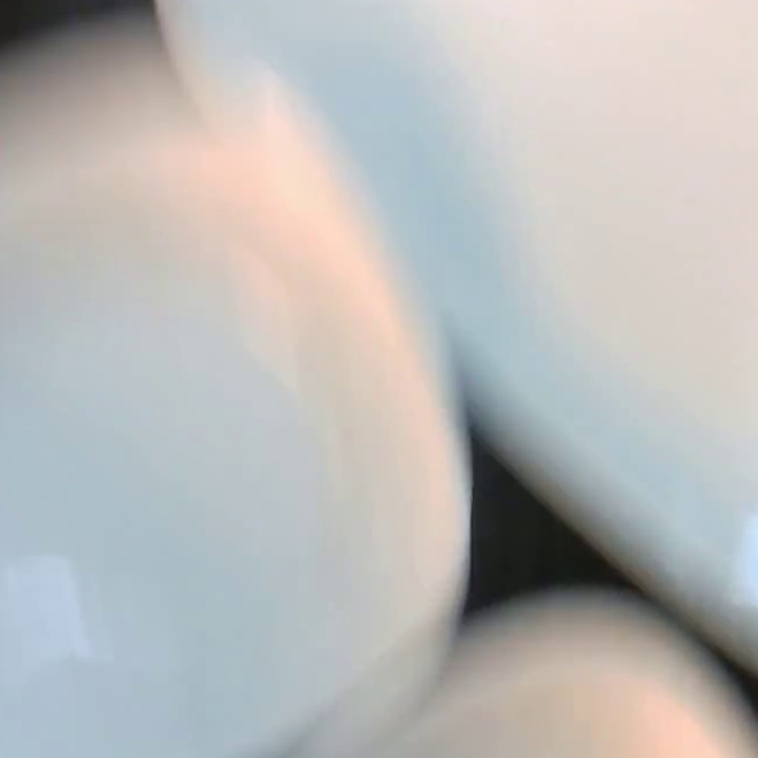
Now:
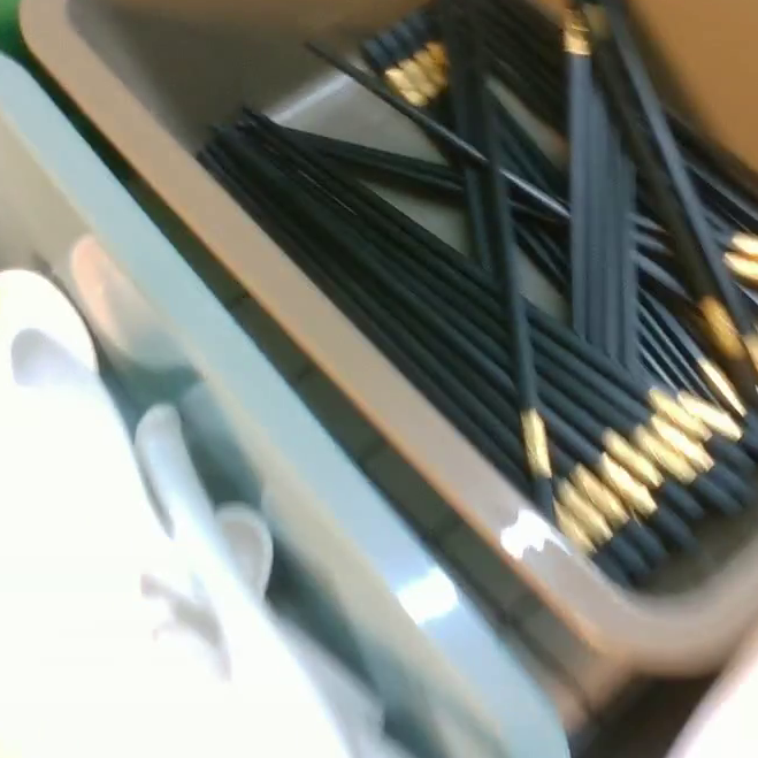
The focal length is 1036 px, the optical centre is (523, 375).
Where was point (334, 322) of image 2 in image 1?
out of view
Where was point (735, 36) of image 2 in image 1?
out of view
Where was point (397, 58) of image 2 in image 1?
out of view
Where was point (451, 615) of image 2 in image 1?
out of view
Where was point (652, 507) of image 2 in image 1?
out of view
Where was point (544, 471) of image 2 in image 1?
out of view
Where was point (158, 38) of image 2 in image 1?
out of view
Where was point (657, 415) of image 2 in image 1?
out of view
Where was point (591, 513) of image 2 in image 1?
out of view
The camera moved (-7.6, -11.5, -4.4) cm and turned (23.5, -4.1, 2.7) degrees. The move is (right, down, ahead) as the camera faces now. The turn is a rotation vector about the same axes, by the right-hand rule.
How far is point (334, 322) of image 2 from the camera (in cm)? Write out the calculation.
In image 1: out of view, so can't triangulate
Estimated depth ≈ 28.5 cm
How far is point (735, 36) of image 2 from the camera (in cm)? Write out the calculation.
In image 1: out of view, so can't triangulate
Estimated depth ≈ 39.3 cm
